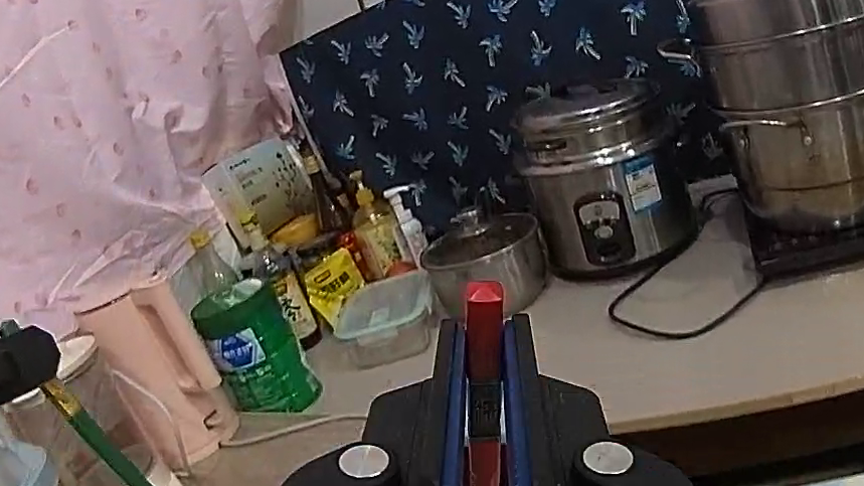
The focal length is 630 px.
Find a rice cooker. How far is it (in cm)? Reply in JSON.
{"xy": [596, 165], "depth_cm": 83.8}
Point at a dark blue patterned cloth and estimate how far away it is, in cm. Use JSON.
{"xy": [407, 93], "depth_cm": 120.5}
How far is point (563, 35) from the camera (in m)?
1.065
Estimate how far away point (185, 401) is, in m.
0.682
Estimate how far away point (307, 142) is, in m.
1.318
